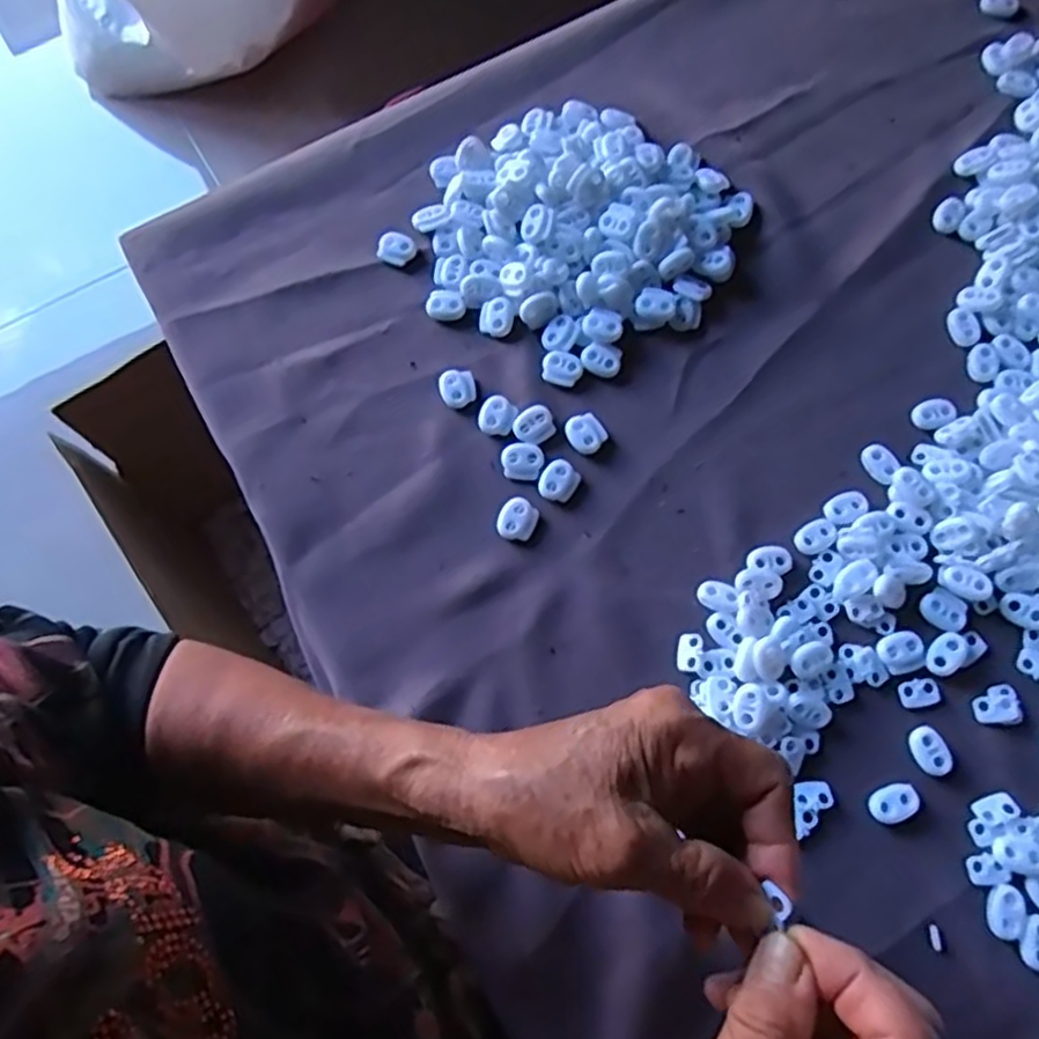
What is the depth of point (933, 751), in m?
0.366
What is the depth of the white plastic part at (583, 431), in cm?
41.9
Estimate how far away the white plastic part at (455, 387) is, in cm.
43.0
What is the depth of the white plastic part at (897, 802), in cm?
36.2
